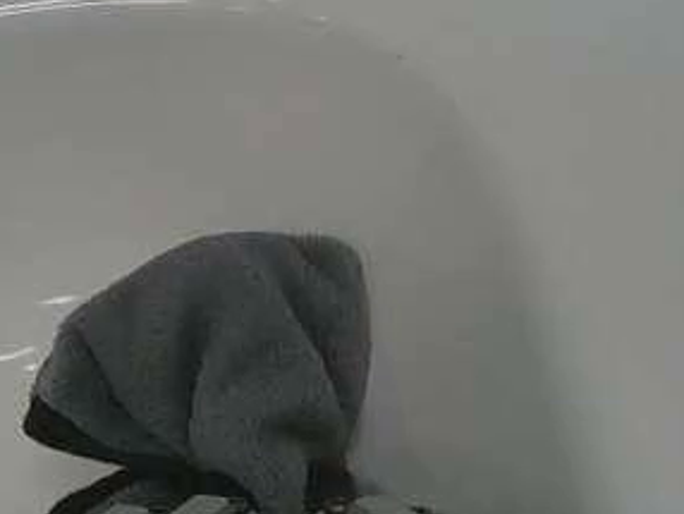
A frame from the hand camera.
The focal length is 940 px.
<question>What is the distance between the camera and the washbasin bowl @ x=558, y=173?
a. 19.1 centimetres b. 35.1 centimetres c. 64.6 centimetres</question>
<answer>a.</answer>
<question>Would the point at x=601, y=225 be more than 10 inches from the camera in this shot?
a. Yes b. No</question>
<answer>b.</answer>
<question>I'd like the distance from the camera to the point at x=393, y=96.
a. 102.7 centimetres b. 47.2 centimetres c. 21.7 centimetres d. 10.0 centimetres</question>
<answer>c.</answer>
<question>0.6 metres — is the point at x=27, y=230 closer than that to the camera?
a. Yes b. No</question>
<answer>a.</answer>
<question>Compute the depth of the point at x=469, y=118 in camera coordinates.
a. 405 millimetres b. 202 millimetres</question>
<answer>b.</answer>
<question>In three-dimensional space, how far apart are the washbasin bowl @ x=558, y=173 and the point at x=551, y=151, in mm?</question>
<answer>6 millimetres.</answer>
